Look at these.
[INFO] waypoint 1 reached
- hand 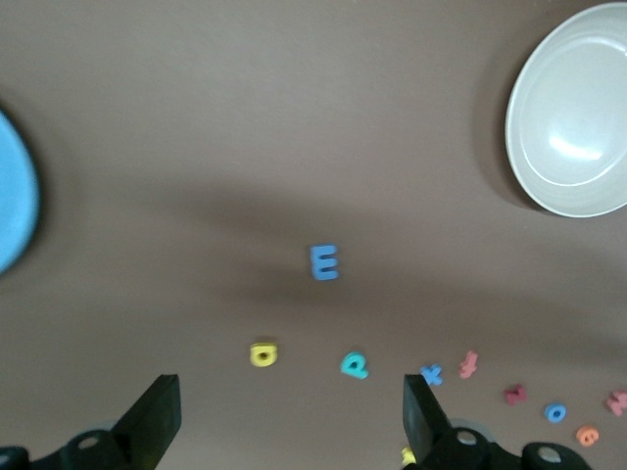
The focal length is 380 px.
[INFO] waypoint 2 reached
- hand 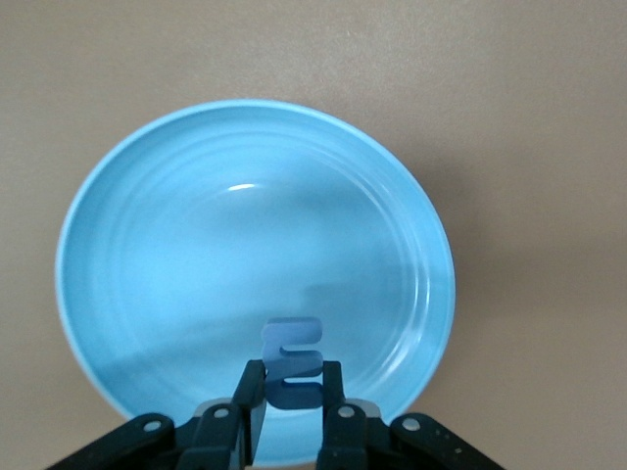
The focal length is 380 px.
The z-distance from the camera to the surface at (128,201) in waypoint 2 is 0.188 metres.
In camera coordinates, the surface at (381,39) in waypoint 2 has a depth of 0.180 metres.
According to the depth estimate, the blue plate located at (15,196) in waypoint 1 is 0.323 metres from the camera.
